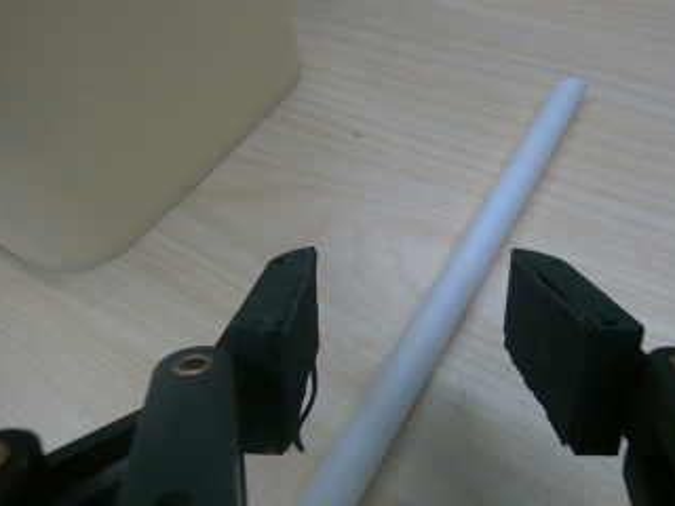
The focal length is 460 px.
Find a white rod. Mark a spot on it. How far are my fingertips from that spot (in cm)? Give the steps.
Where the fingertips would meet: at (408, 279), depth ~ 11.2 cm
White rod: at (353, 458), depth ~ 11.2 cm
Ahead = object depth - fingertip depth = 11.2 - 11.2 = 0.0 cm
Right of the fingertips ~ -1.4 cm
Down from the fingertips ~ 4.4 cm
Straight-line distance = sqrt(ahead**2 + right**2 + down**2) = sqrt(0.0**2 + (-1.4)**2 + 4.4**2) = 4.6 cm
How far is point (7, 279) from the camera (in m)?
0.156
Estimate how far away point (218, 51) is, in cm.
15.7
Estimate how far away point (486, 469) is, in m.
0.116
